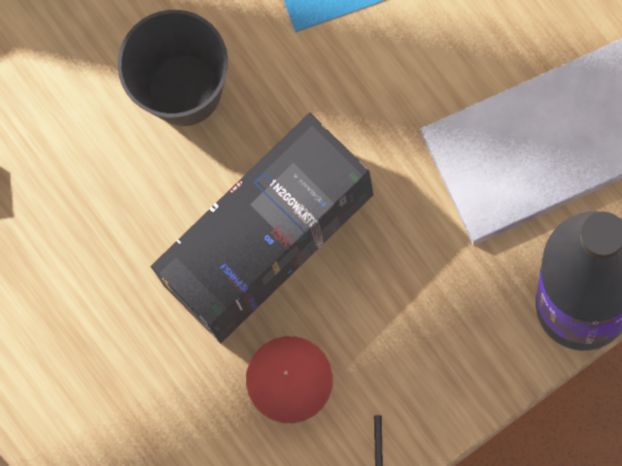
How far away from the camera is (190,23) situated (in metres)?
2.05

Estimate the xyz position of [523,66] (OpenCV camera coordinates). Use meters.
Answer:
(0.172, -0.135, 2.102)

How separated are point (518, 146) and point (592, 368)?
2.370 ft

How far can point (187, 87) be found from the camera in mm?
2111

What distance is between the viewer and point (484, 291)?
2070mm

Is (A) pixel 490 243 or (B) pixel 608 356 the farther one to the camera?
(B) pixel 608 356

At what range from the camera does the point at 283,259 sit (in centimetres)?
200.4

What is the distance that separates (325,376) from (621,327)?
0.23 meters

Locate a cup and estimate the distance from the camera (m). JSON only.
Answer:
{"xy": [174, 66], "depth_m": 2.115}

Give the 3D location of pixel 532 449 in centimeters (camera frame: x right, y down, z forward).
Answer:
(23.2, 22.8, 273.4)

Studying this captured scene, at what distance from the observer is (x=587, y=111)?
2.07 meters

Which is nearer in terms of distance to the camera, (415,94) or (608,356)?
(415,94)

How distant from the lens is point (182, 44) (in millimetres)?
2094

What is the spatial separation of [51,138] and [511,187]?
376 mm

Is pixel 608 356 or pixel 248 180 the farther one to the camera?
pixel 608 356

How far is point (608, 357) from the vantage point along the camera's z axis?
9.015ft

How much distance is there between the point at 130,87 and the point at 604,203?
0.39 metres

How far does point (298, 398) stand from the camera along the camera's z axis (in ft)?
6.58
